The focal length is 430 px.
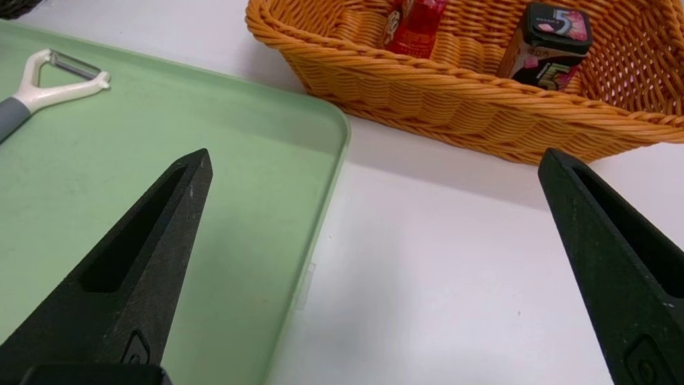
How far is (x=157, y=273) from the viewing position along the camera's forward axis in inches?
3.44

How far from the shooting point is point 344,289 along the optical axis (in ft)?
0.872

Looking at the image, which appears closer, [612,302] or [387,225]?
[612,302]

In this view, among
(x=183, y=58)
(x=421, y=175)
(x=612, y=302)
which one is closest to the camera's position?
(x=612, y=302)

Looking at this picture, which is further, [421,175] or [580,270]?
[421,175]

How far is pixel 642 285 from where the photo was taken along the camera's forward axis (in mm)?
80

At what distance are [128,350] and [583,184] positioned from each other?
0.351ft

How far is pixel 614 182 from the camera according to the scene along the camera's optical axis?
34.3 centimetres

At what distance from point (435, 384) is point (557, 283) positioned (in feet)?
0.363

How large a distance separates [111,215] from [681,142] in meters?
0.346

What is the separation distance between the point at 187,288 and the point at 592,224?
0.220 meters

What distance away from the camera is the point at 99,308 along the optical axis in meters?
0.072

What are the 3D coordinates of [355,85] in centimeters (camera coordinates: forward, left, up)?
(29.7, -0.9, 7.4)

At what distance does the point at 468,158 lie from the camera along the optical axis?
33.7cm

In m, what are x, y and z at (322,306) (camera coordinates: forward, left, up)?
(0.258, 0.012, -0.068)

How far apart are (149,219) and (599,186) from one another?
0.106 metres

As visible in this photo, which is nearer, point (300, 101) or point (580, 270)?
point (580, 270)

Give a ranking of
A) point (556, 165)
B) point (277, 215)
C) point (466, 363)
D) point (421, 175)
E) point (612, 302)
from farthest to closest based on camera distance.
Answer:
point (421, 175) > point (277, 215) > point (466, 363) > point (556, 165) > point (612, 302)

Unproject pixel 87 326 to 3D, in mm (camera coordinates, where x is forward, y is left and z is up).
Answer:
(69, 41, -22)

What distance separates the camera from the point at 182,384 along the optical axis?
22.5cm

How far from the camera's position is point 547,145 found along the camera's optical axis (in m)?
0.297

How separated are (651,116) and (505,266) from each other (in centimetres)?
12.3

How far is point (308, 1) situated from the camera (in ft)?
1.116
